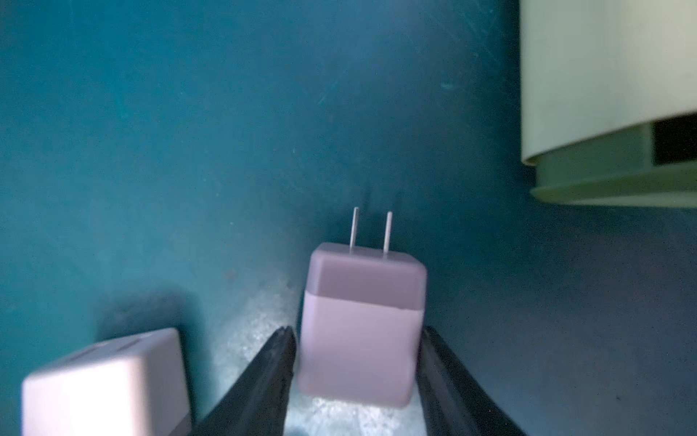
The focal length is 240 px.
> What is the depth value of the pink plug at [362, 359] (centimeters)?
Approximately 8.0 cm.
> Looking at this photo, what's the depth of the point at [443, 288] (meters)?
Roughly 0.108 m from the viewpoint.
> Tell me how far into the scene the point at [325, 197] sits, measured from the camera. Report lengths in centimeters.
I'd say 11.1 cm.
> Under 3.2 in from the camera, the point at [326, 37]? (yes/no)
no
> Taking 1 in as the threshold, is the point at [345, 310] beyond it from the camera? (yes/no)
yes
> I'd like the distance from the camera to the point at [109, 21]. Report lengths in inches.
4.6 in from the camera.
